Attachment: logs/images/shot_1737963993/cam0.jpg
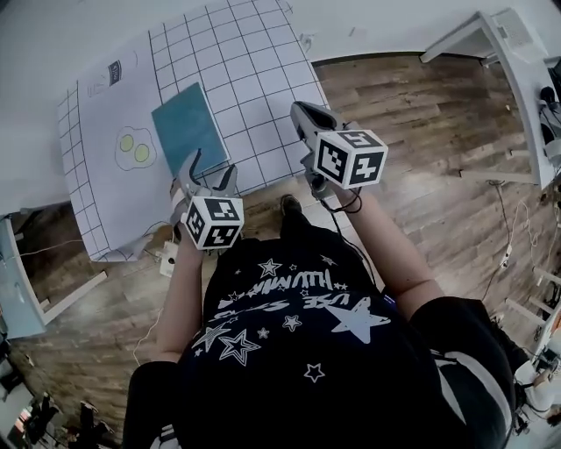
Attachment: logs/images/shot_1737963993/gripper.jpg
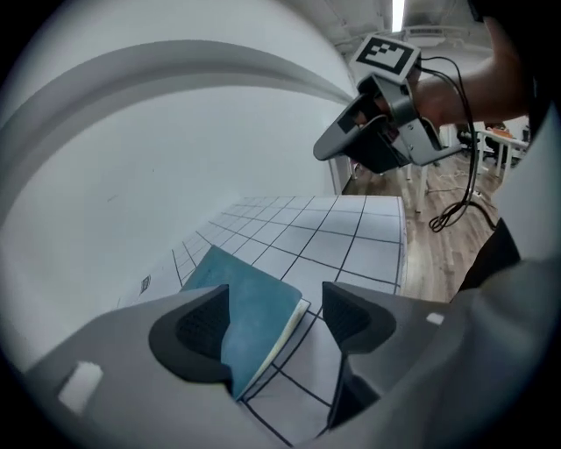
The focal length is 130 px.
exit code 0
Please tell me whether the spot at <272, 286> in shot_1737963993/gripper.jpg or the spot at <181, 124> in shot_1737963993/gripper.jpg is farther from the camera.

the spot at <181, 124> in shot_1737963993/gripper.jpg

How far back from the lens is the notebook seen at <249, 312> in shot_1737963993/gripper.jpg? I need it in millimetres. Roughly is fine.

123 mm

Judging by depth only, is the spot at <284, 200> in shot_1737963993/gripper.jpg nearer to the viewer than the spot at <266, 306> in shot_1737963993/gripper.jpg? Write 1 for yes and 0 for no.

0

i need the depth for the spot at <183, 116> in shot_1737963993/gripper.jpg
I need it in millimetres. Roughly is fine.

371 mm

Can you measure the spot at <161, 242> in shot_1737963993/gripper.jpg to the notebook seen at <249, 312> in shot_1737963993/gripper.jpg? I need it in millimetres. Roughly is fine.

483 mm

